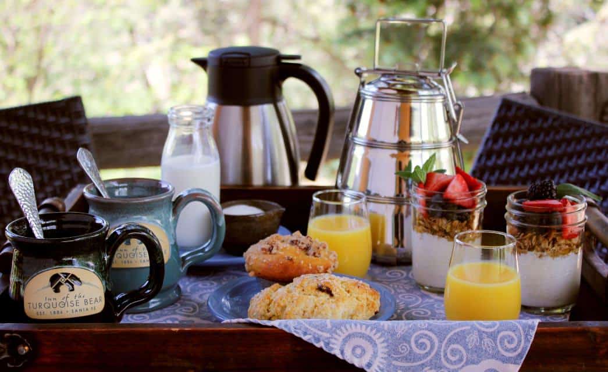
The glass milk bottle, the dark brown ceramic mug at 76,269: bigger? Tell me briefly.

The glass milk bottle is the larger one.

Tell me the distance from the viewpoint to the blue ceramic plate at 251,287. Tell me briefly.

It's about 1073 mm away.

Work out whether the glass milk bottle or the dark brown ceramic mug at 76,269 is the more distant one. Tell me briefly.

The glass milk bottle is the more distant one.

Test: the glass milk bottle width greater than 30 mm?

yes

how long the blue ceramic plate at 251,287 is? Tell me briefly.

Around 172 mm long.

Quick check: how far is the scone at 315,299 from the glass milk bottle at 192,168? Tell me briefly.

It comes to 280 mm.

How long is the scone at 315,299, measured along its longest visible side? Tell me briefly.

About 111 mm, I think.

